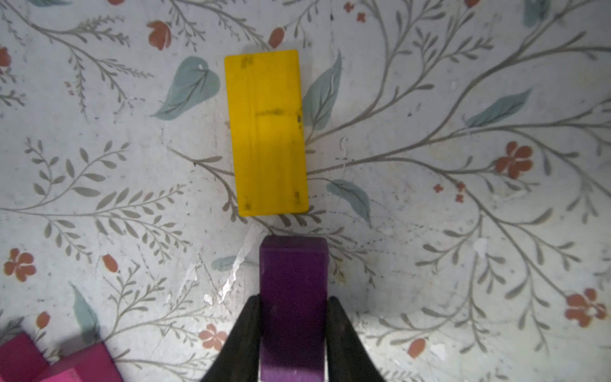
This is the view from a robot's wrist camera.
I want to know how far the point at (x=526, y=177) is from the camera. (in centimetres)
about 9.7 centimetres
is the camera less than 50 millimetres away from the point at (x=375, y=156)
no
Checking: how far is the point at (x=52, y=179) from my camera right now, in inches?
about 4.1 inches
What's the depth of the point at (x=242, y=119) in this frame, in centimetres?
about 8.5 centimetres
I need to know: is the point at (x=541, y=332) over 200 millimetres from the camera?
no
